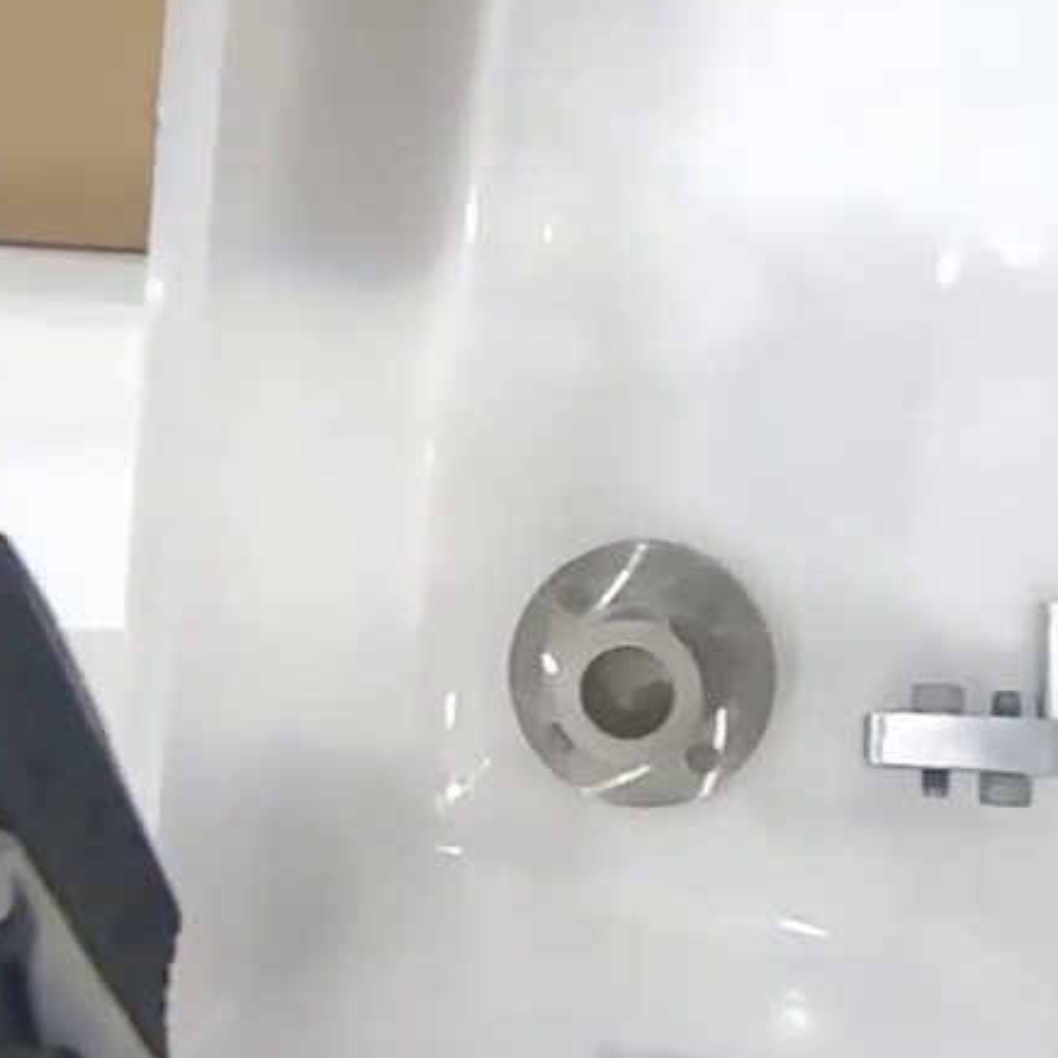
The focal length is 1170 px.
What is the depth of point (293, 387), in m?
0.210
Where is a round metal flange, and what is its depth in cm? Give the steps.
Pixel: (643, 667)
Edges: (509, 673), (777, 673)
Apparent size = 777 - 509 = 268 px
Physical size ~ 5.5 cm
Depth = focal length * physical size / apparent size = 1170 * 5.5 / 268 = 24.0 cm
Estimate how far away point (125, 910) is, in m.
0.099
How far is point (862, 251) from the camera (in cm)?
23.0
